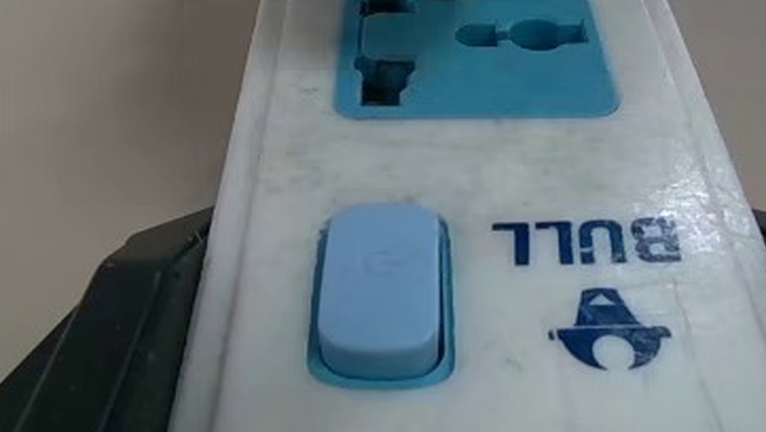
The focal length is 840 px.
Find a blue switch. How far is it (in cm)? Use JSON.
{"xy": [381, 291], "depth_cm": 7.5}
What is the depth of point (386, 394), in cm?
7.1
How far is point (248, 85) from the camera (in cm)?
10.3
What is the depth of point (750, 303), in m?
0.076
